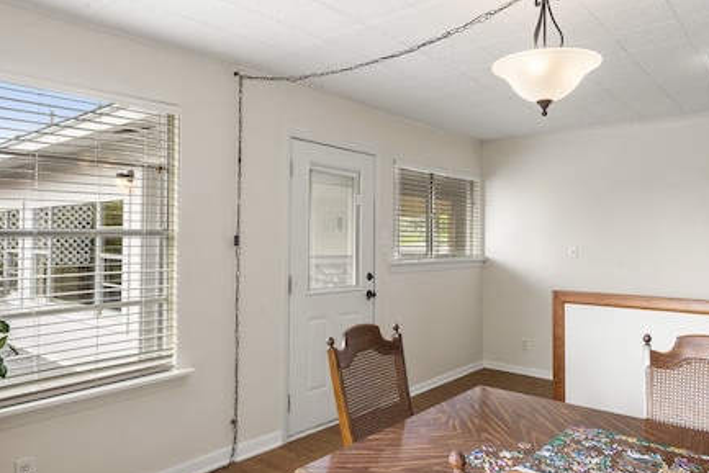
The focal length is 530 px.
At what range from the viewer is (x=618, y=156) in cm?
473

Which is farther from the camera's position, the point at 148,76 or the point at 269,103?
the point at 269,103

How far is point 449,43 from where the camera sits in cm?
288

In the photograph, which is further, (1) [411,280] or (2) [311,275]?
(1) [411,280]

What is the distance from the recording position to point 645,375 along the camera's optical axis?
192 cm

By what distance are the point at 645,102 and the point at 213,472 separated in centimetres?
393

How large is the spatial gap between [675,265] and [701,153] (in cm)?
94

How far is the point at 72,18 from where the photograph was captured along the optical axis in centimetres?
253

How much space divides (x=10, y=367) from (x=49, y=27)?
1526 millimetres

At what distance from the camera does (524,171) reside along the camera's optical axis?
5290 millimetres

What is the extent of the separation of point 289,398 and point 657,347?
2378mm

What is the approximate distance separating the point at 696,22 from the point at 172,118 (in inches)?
105

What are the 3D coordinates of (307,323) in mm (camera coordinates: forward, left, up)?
(3617, 326, -606)

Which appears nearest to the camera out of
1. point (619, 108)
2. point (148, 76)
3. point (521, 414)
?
point (521, 414)

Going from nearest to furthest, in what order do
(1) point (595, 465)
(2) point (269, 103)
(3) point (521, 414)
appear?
(1) point (595, 465) < (3) point (521, 414) < (2) point (269, 103)

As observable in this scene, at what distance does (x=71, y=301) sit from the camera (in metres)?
2.52

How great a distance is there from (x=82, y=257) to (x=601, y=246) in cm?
420

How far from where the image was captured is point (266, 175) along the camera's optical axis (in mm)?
3349

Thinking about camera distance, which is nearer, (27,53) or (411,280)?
(27,53)

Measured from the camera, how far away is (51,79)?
246 centimetres

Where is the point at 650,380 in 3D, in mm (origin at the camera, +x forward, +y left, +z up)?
(1900, -1100, -536)

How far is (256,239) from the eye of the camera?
10.8ft

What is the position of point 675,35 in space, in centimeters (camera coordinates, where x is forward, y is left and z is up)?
(273, -162, 101)
